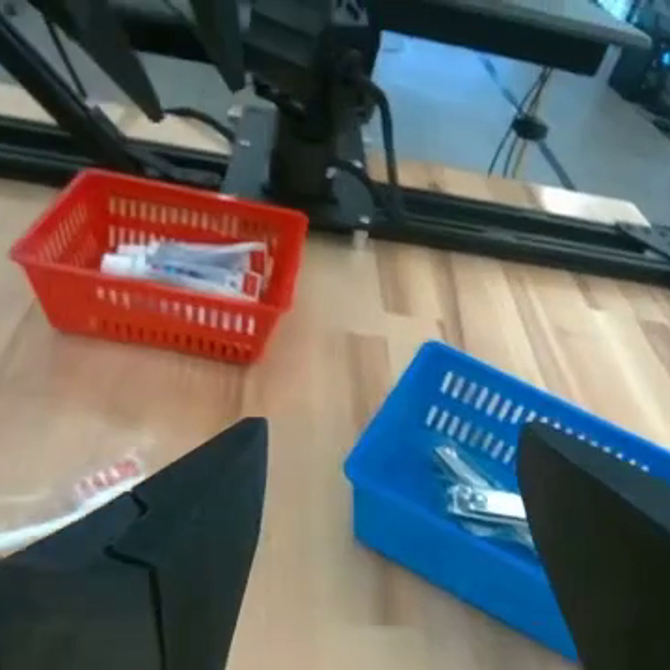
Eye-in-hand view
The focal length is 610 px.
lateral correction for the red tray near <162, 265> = left
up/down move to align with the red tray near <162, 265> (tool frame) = down 4 centimetres
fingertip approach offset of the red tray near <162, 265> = 28 centimetres
